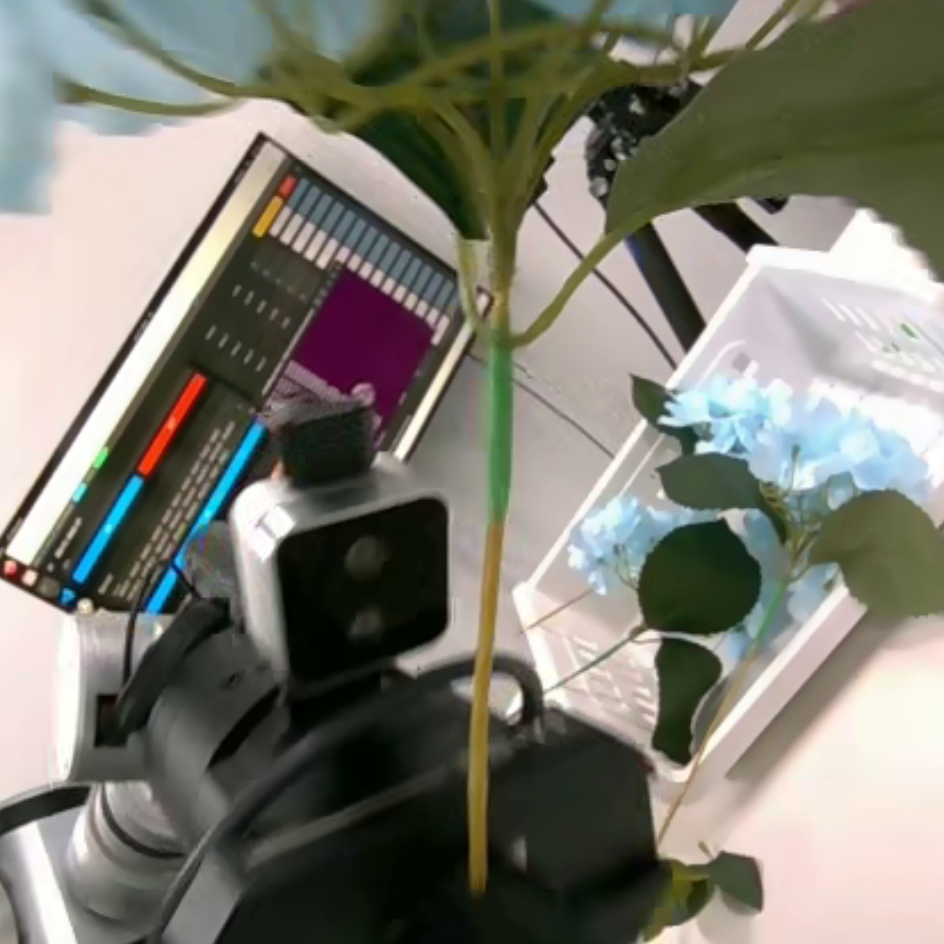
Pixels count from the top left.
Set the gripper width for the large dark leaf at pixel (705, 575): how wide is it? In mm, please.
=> 85 mm
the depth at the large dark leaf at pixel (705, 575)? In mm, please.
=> 640 mm
